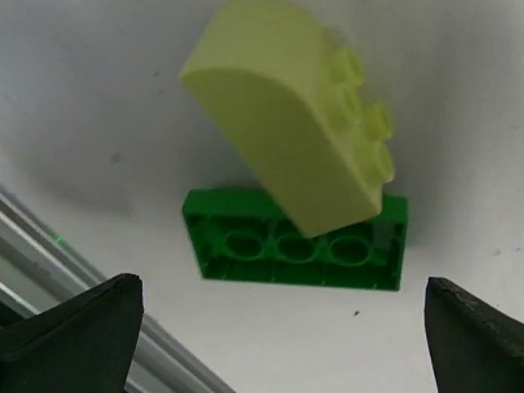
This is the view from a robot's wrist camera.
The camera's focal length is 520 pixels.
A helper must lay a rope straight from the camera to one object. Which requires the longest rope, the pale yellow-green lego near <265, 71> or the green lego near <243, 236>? the green lego
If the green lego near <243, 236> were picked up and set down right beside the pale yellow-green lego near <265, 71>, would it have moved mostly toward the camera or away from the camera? toward the camera
